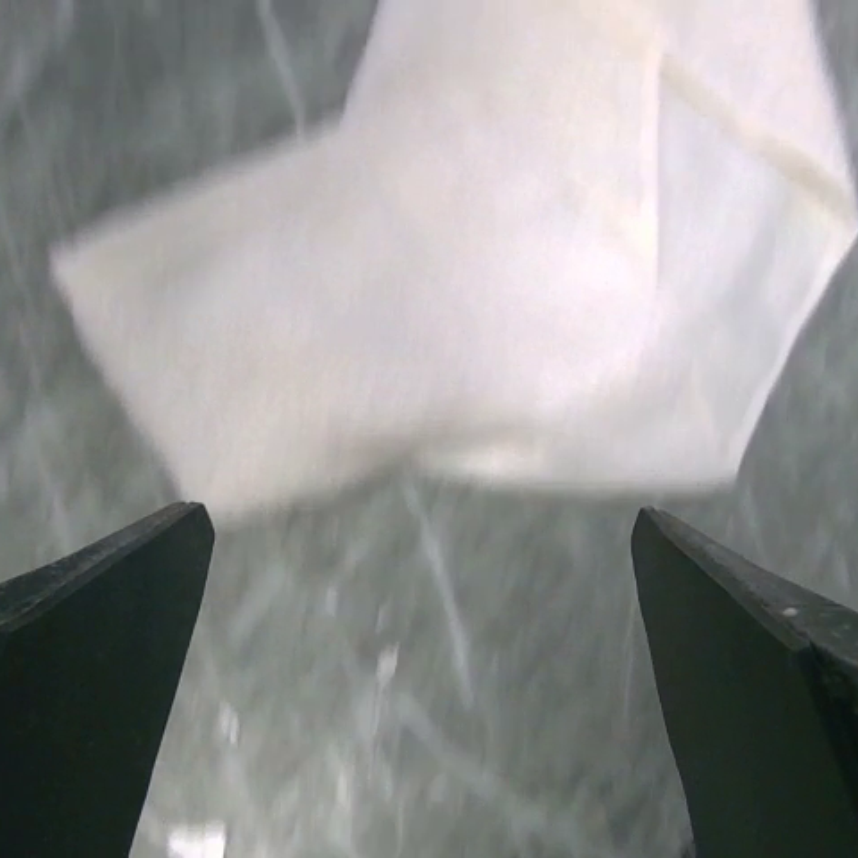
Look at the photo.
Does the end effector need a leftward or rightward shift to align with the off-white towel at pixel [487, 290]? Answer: Right
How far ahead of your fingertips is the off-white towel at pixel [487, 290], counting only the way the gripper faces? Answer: Around 0.124 m
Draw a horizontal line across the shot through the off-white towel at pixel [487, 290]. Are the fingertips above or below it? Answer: Below
